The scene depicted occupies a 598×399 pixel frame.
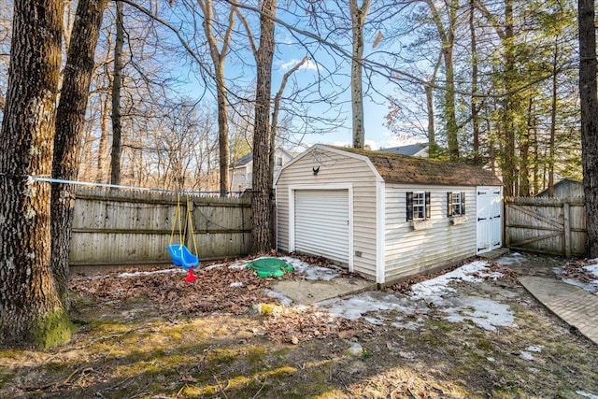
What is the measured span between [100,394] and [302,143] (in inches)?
139

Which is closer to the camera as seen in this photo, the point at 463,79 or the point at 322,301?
the point at 322,301

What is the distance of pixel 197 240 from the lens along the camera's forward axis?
7.13 metres

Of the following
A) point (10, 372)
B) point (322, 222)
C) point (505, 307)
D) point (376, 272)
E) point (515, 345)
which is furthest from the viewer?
point (322, 222)

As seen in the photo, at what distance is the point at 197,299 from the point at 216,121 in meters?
10.9

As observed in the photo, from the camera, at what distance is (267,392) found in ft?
8.21

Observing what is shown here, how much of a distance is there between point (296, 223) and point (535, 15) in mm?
8541

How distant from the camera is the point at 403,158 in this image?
664 centimetres

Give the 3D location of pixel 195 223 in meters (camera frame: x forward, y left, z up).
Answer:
(7.09, 2.50, -0.59)

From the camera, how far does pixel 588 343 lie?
350 centimetres

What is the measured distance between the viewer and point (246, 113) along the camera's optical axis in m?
4.60

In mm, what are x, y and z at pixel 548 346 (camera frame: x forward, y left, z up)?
(3445, -2943, -1727)

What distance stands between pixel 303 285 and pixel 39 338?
3.57m

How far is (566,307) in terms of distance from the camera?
4.52 m

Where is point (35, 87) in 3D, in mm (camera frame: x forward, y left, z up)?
(2771, 2500, 1062)

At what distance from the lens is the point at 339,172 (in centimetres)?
637

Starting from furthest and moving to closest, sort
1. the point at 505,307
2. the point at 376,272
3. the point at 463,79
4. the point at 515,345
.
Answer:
1. the point at 463,79
2. the point at 376,272
3. the point at 505,307
4. the point at 515,345

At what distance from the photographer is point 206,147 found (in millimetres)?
14688

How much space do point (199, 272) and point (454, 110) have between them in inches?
394

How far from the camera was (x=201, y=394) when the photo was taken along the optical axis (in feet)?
7.95

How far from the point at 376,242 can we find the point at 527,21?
8.15m

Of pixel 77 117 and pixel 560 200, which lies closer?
pixel 77 117

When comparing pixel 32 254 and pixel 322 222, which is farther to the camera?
pixel 322 222
